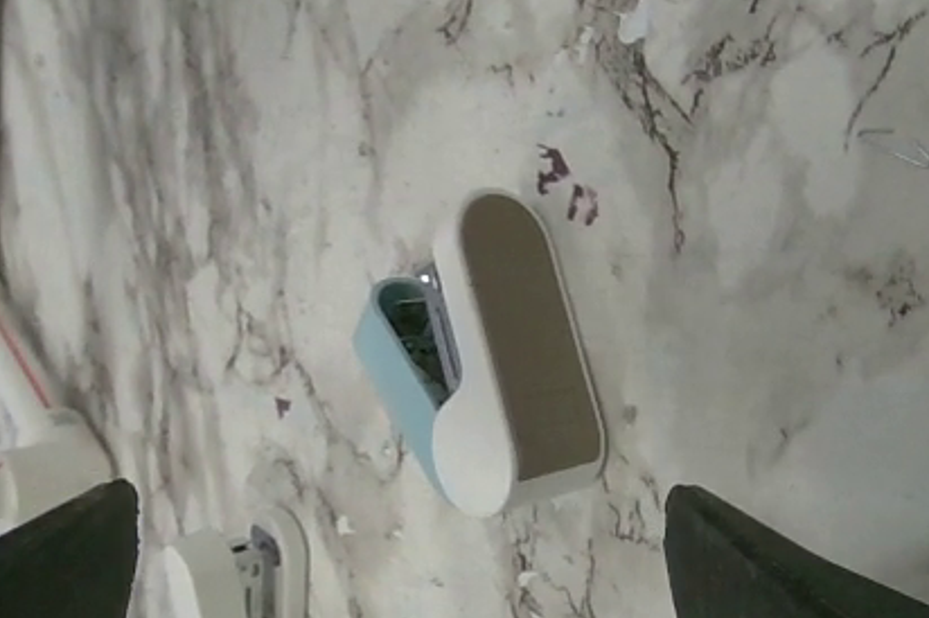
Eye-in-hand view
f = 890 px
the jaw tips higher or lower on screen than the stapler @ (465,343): lower
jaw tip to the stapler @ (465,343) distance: 1.7 in
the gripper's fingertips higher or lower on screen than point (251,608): higher
